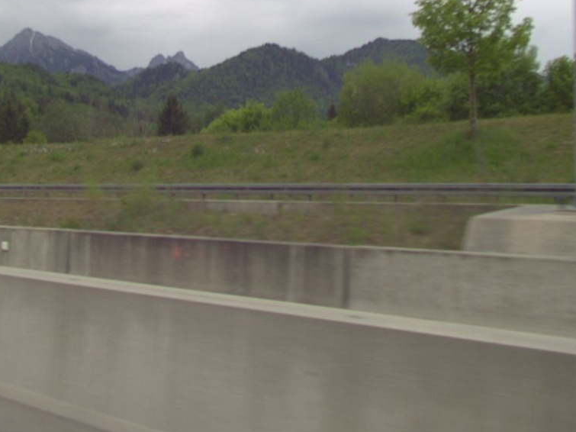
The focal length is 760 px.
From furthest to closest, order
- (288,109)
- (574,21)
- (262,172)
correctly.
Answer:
(288,109)
(262,172)
(574,21)

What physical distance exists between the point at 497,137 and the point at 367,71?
9985 millimetres

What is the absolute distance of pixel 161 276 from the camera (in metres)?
7.65

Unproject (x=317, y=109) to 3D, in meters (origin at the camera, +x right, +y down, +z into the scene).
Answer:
(1.45, -5.29, 39.14)

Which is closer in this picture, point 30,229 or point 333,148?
point 30,229

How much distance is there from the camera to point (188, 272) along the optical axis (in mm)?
7466

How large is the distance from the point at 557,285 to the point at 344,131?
2683 cm

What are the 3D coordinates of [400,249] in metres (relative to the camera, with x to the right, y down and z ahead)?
(0.87, 0.26, 6.28)

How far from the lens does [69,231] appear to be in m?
8.40

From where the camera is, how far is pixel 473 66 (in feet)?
85.6

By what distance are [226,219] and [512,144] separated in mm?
19646

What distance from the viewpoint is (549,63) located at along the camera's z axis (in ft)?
103

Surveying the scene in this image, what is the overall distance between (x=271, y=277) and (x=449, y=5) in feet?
67.2

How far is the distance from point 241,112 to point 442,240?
107 feet

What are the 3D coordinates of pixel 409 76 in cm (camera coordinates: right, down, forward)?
(555, -633, 3639)

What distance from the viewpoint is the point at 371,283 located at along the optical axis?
21.0 feet

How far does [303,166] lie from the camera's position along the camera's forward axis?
29580 millimetres

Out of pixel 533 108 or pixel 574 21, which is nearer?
pixel 574 21

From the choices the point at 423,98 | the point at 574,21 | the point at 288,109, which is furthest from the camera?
the point at 288,109

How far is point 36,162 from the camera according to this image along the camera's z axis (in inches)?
1552

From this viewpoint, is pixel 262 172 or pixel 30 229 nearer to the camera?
pixel 30 229

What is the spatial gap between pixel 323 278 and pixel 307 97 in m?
31.7

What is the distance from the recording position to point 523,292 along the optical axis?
5751 millimetres
